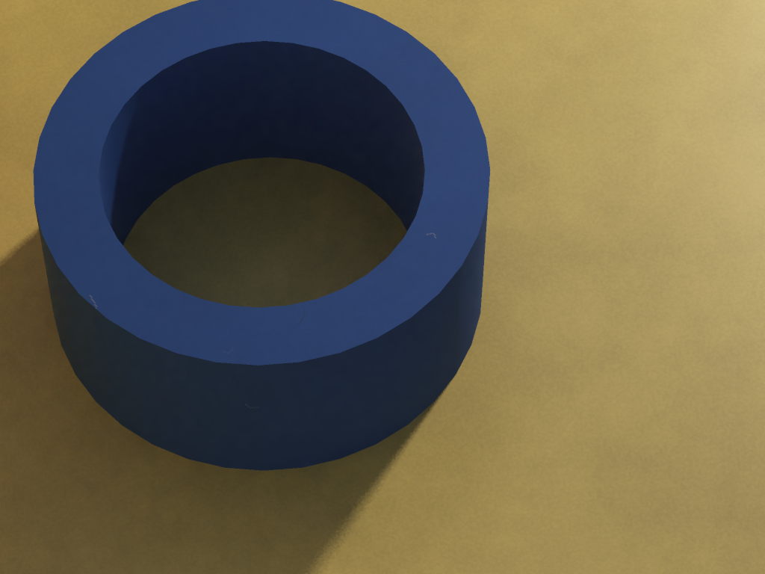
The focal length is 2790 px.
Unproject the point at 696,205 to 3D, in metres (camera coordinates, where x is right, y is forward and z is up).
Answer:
(0.079, 0.705, 0.021)

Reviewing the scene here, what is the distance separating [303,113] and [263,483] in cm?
9.6

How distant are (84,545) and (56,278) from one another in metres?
0.063

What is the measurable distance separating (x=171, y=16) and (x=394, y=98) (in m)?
0.059

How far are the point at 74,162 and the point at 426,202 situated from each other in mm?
83

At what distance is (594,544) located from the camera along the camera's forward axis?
65.2cm

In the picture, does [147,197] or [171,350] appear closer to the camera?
[171,350]

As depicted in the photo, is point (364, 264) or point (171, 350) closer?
point (171, 350)

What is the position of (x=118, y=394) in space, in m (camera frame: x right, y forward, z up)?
(-0.062, 0.656, -0.025)

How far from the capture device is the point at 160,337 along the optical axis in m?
0.626

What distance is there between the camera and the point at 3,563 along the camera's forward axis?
64.9cm

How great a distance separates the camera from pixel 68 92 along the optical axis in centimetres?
66.3

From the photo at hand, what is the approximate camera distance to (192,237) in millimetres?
699

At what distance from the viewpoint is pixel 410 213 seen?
69.1cm

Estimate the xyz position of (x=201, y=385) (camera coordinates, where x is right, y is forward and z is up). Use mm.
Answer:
(-41, 633, -22)

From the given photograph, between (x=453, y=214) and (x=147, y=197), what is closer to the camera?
(x=453, y=214)

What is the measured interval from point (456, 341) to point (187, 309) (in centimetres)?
7.1

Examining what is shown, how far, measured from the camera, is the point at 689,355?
681 mm

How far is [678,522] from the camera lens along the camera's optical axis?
656 mm

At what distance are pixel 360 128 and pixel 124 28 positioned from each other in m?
0.083

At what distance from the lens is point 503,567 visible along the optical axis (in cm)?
64.9
